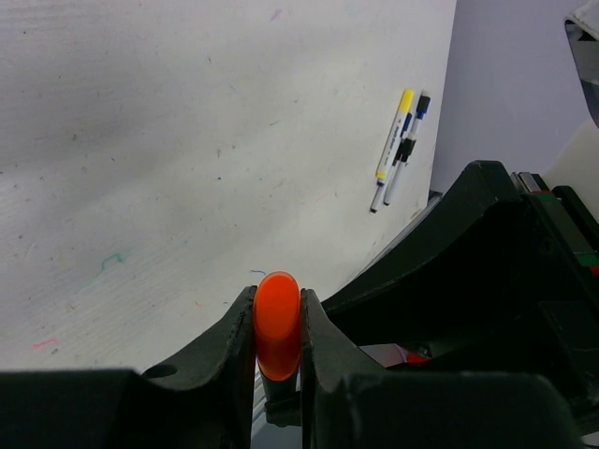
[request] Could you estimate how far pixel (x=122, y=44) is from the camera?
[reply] roughly 202 millimetres
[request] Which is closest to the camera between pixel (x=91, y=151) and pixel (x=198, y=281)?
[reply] pixel (x=91, y=151)
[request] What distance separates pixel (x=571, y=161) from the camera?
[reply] roughly 114 millimetres
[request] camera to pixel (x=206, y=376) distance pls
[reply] roughly 66 millimetres
